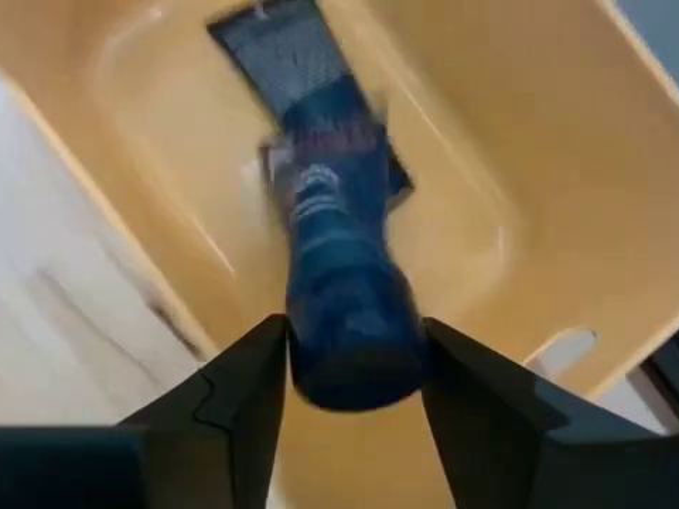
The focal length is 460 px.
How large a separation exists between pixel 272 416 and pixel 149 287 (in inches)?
4.54

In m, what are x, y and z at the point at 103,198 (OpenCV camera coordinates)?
(-0.067, -0.016, 0.127)

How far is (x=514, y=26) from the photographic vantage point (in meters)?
0.145

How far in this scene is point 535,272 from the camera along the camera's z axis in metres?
0.177

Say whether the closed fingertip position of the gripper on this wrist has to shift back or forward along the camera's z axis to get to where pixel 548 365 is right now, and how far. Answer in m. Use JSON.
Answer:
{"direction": "forward", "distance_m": 0.027}

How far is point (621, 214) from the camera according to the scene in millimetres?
147

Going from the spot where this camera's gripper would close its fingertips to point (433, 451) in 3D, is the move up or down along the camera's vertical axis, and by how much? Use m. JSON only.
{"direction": "down", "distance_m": 0.036}

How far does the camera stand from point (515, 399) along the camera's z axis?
68 millimetres

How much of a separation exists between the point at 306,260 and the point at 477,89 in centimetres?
11.3

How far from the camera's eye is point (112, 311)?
0.175 metres

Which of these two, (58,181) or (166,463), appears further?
(58,181)

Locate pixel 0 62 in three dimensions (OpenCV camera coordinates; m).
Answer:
(-0.097, -0.055, 0.124)

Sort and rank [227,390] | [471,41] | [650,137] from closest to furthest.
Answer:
[227,390] → [650,137] → [471,41]

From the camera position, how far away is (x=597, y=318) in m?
0.138

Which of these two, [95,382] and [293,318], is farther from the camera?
[95,382]

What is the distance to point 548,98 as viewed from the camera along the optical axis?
5.91 inches

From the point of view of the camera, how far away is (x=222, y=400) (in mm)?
64

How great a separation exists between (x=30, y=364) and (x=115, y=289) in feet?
0.140

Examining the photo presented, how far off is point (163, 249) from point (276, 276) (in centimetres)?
4.8

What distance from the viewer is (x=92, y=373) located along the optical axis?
173mm

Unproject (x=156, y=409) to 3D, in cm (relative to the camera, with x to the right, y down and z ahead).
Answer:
(-2.5, 2.1, 6.1)

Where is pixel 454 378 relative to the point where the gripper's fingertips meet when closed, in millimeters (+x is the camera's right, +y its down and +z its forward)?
(17, 3, -25)

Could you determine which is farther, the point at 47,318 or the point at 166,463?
the point at 47,318

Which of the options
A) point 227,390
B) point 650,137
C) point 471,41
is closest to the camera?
point 227,390

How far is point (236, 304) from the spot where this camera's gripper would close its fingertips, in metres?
0.082

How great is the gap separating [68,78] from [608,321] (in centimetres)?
19.8

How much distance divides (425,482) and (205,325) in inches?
3.23
